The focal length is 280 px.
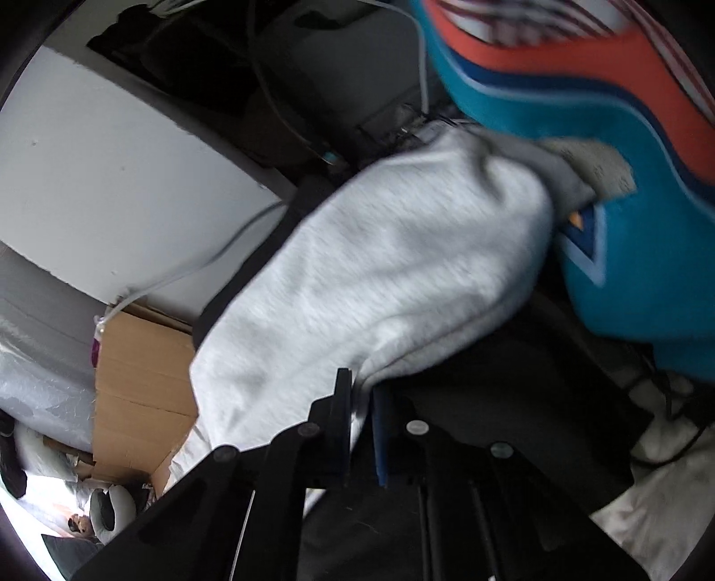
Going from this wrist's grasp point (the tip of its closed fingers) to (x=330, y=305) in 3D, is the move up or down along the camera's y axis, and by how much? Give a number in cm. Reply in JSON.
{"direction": "up", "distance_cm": 3.5}

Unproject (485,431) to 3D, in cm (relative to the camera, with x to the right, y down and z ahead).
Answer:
(5.6, 5.6, 10.2)

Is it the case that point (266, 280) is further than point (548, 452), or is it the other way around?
point (266, 280)

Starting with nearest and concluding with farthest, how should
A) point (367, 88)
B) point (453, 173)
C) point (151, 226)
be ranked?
point (453, 173)
point (151, 226)
point (367, 88)

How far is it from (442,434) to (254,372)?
0.16m

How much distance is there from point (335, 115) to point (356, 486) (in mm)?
465

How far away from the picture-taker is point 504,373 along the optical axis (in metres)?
0.10

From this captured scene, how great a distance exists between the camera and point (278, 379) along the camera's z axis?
174mm

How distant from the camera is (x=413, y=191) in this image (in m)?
0.16

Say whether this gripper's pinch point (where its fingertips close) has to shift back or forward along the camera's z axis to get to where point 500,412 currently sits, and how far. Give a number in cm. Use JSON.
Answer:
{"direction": "back", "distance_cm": 2.7}

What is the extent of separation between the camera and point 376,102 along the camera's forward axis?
354 mm

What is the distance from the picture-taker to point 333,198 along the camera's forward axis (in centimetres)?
18.9

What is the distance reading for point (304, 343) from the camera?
0.17m

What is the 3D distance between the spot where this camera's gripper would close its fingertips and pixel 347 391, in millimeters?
24

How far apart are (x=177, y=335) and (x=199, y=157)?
22.9 centimetres

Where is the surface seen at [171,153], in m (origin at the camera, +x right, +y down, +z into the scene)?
(-0.191, -0.153, 0.200)

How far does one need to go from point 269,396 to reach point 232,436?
0.06 meters

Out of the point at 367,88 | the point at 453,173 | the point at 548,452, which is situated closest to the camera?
the point at 548,452

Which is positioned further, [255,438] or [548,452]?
[255,438]

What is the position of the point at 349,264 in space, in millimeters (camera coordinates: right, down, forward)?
(-6, -24, 171)

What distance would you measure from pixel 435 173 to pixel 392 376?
123 mm

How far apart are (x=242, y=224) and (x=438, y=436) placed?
29.3 centimetres

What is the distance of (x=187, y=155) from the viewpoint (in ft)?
0.69

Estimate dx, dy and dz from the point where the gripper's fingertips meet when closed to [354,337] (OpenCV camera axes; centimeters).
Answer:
(-0.3, -1.8, 1.8)

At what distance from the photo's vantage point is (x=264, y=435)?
16.0 centimetres

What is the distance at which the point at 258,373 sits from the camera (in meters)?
0.19

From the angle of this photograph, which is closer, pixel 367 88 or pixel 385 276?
pixel 385 276
